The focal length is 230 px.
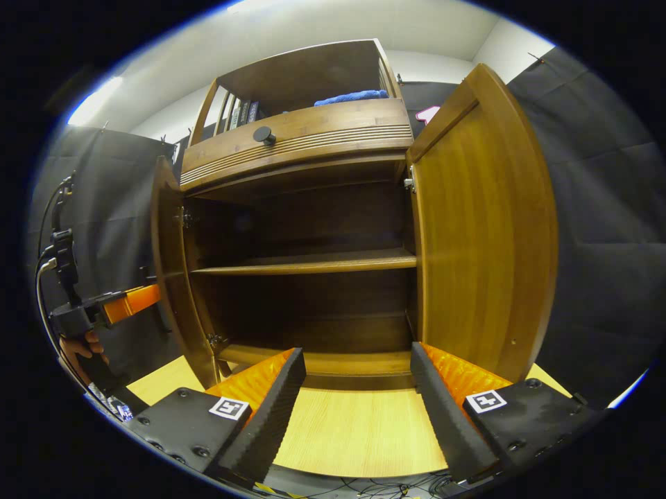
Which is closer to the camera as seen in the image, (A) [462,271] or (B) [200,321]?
(A) [462,271]

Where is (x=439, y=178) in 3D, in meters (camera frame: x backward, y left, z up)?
(-0.233, -0.127, 0.099)

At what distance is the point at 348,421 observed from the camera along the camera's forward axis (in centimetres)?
35.3

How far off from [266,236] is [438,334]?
0.702 metres

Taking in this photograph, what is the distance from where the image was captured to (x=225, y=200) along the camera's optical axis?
2.129 feet

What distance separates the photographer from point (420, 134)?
249mm

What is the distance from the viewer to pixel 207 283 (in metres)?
0.558

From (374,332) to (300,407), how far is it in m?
0.343

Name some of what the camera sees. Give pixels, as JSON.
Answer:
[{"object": "pale wooden floor board", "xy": [356, 436]}]

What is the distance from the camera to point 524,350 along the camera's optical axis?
8.8 centimetres

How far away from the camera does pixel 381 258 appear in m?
0.430

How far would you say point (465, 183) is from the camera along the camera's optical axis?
0.565ft

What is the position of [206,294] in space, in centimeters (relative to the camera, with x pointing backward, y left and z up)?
(-54.8, 36.5, -14.3)

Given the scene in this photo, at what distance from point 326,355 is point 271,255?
1.538ft

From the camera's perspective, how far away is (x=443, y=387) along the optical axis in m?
0.077

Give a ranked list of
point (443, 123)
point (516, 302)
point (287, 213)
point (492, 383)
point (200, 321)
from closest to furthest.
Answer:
point (492, 383)
point (516, 302)
point (443, 123)
point (200, 321)
point (287, 213)

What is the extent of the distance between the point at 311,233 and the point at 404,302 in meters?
0.432

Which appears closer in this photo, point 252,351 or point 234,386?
point 234,386
